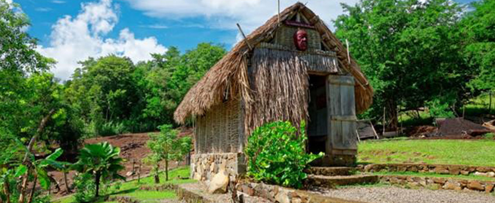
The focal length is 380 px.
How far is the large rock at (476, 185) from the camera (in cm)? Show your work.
Endpoints: (466, 184), (484, 187)
True size ~ 33.5 cm
Apparent size = sqrt((484 - 466)**2 + (187 - 184)**2) = 18 px
Depth = focal length * true size / apparent size = 380 * 33.5 / 18 = 707.2 cm
